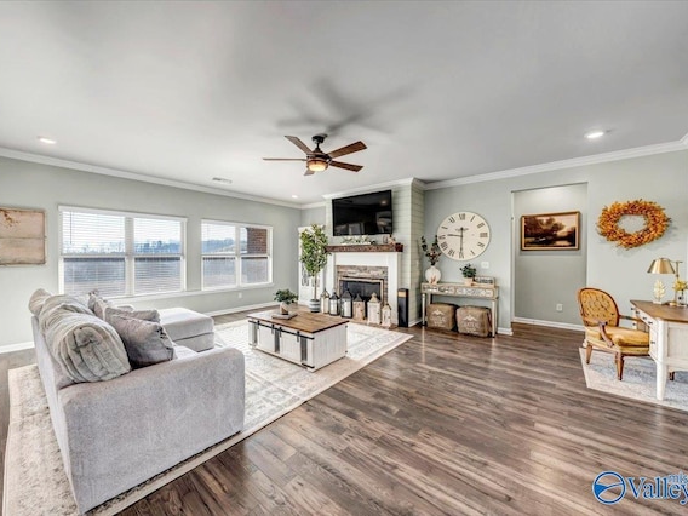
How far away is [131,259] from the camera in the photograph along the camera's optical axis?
489cm

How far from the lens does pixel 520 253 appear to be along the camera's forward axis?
586cm

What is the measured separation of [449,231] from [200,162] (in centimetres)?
450

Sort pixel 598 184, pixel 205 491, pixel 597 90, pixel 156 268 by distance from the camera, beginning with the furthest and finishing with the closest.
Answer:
pixel 156 268 > pixel 598 184 > pixel 597 90 > pixel 205 491

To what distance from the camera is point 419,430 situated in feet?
7.32

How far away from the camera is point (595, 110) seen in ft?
9.52

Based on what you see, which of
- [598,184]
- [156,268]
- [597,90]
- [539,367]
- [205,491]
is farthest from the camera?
[156,268]

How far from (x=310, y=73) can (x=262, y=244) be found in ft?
17.6

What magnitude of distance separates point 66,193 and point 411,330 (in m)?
5.97

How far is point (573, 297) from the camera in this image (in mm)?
5285

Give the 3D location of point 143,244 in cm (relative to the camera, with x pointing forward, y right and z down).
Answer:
(505, -367, -25)

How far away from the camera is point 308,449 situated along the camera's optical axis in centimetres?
197

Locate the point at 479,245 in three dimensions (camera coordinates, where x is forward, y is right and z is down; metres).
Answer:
(5.24, 2.38, -0.23)

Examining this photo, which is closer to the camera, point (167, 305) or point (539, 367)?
point (539, 367)

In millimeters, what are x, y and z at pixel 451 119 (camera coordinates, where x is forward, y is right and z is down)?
(3038, 1098, -1440)

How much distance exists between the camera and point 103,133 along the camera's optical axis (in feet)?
10.6

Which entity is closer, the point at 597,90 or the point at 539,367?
the point at 597,90

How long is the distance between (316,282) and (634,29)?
6.00 meters

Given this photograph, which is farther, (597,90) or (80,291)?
(80,291)

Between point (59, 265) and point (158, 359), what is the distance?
3.90 m

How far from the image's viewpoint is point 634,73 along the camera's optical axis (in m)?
2.31

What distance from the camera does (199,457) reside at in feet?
6.13

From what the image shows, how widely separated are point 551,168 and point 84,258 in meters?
7.50
